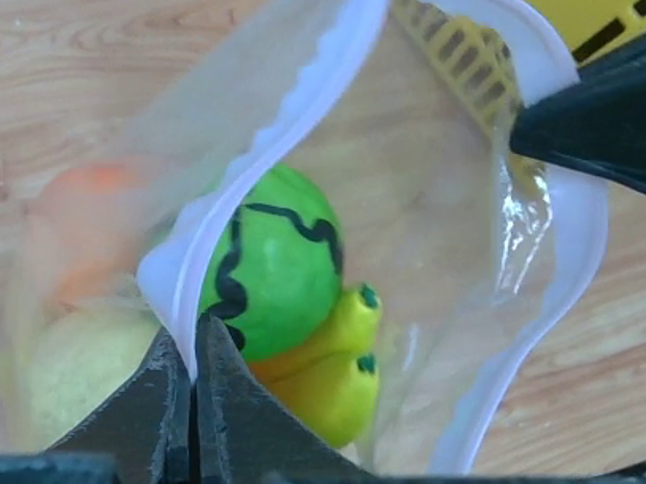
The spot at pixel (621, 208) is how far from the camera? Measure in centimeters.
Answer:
Somewhere near 53.4 centimeters.
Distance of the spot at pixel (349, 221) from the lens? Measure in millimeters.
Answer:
Estimated at 471 millimeters.
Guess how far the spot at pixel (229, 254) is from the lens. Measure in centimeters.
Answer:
It's about 23.3 centimeters away.
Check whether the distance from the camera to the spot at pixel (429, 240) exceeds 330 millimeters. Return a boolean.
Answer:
true
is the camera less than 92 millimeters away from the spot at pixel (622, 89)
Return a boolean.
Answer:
false
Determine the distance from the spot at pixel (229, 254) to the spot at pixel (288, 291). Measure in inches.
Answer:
That's roughly 1.0 inches.
